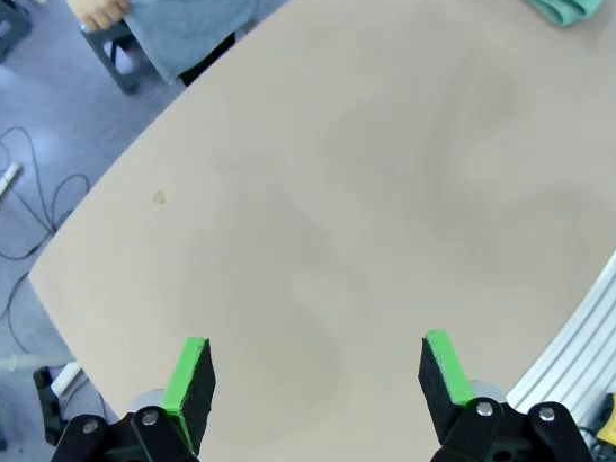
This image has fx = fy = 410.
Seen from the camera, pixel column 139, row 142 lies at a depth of 55.7cm.
